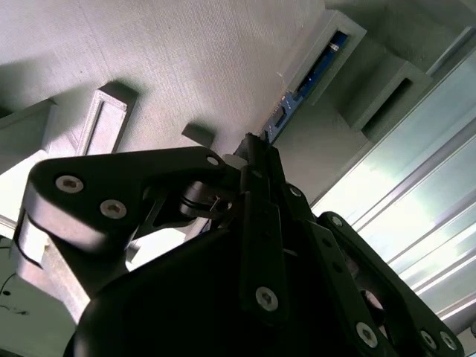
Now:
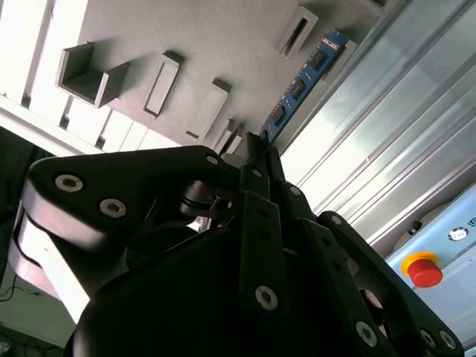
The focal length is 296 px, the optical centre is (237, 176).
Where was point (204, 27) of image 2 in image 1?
[167, 44]
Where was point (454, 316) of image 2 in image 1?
out of view
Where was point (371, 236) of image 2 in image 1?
hidden
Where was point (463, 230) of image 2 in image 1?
out of view
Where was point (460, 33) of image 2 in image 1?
out of view
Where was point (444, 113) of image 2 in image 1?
out of view
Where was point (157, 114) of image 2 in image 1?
hidden
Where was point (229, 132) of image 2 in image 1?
hidden
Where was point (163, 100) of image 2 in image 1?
hidden
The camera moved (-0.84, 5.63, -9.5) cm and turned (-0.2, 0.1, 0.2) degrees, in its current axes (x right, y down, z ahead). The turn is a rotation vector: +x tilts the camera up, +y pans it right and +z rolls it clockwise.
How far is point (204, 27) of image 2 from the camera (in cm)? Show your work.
In image 1: (167, 44)
Lens distortion: small
With the camera's turn undone = (167, 44) rotated by (0.2, -0.1, -0.2) degrees = (166, 43)
Disparity in x = 166 − 204 = -38 px
Pixels from centre = 166 − 237 = -71 px
Depth = (focal length × move right − pixels from centre × move ahead) ÷ disparity = (296 × (-0.84) − (-71) × (-9.5)) ÷ (-38) = (-248.64 − 674.5) ÷ (-38) = -923.14 ÷ (-38) = 24.3 cm
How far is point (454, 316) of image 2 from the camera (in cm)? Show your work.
In image 1: out of view, so can't triangulate
Estimated depth ≈ 35.9 cm
